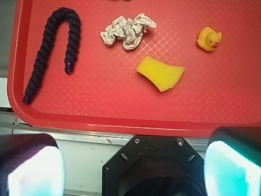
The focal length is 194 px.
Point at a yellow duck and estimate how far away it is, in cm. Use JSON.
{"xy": [209, 39], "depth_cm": 27.4}
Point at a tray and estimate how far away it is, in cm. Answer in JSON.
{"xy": [149, 121], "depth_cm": 28.0}
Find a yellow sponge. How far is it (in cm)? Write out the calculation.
Location: (161, 74)
Endpoints: (141, 61), (176, 82)
Apparent size = √((176 - 141)² + (82 - 61)²) = 41 px
Physical size ≈ 5.8 cm
Distance from the camera = focal length × physical size / apparent size = 194 × 5.8 / 41 = 27.4 cm
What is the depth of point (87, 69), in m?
0.294
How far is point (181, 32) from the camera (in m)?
0.294
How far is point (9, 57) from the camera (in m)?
0.287
